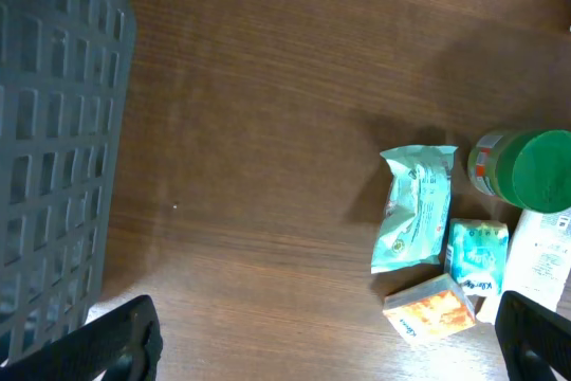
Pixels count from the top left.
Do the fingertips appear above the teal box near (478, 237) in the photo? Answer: No.
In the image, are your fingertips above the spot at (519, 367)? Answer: Yes.
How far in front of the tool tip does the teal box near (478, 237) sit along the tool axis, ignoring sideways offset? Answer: ~206 mm.
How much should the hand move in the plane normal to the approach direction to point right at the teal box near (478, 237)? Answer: Right by 143 mm, down by 113 mm.
